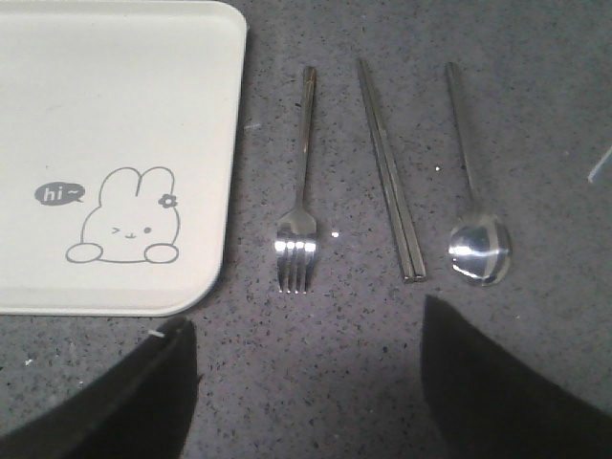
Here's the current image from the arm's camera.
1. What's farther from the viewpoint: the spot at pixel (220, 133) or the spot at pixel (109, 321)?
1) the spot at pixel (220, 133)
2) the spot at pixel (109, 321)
1
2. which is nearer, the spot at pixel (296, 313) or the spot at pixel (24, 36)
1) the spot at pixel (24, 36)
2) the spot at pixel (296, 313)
2
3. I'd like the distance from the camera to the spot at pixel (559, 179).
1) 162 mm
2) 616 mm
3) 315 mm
3
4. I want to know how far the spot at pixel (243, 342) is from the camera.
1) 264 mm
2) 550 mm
1
